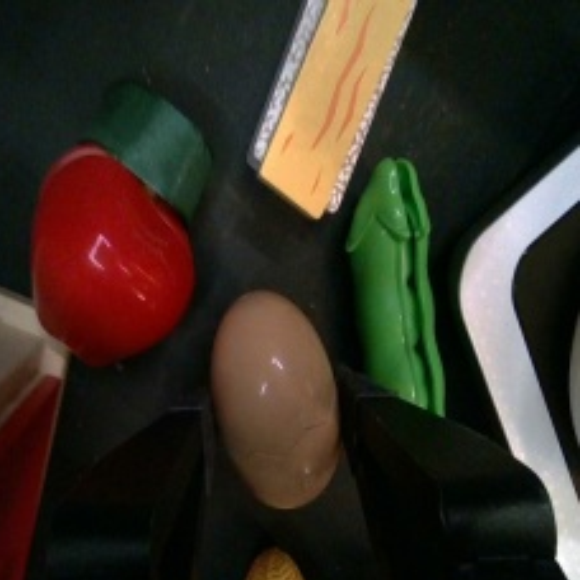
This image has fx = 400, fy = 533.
the brown egg located at column 273, row 387 broader than 0.06m
Yes or no?
no
